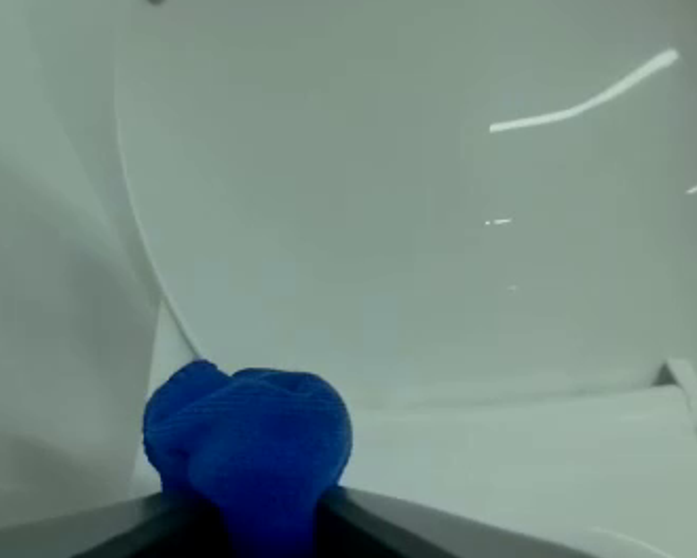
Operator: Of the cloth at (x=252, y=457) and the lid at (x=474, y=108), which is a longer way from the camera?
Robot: The lid is more distant.
